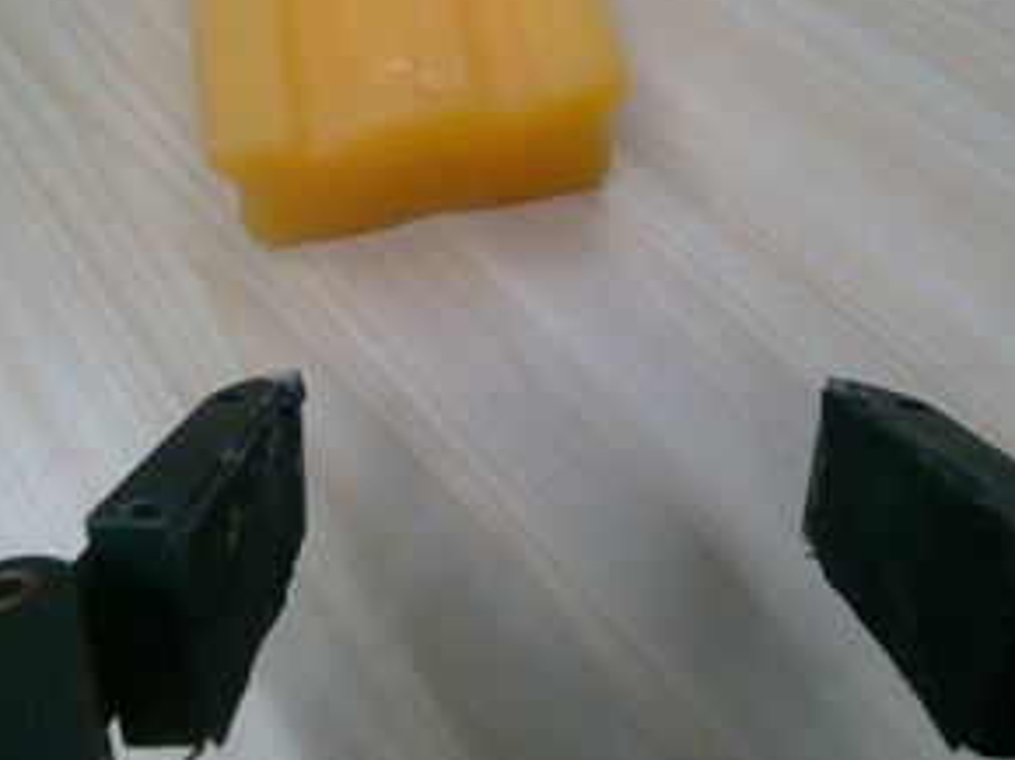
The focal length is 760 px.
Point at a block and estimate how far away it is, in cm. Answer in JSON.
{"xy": [397, 64], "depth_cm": 12.8}
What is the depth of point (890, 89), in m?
0.155
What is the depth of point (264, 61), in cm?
12.8
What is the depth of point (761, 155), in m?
0.150
